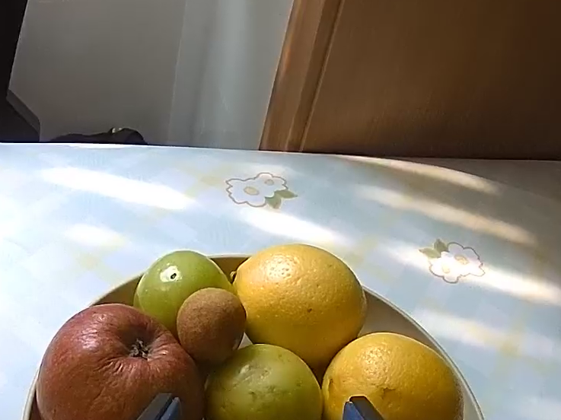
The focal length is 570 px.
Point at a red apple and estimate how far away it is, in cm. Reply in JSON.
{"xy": [110, 357], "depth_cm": 18.5}
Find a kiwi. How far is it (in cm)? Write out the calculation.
Location: (212, 319)
Edges: (211, 287), (211, 364)
Span in the image = 364 - 287 = 77 px
Real span ~ 2.9 cm
Depth = focal length * real span / span in the image = 570 * 2.9 / 77 = 21.5 cm
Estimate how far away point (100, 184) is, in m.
0.344
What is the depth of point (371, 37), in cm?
38.7
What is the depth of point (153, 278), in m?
0.241
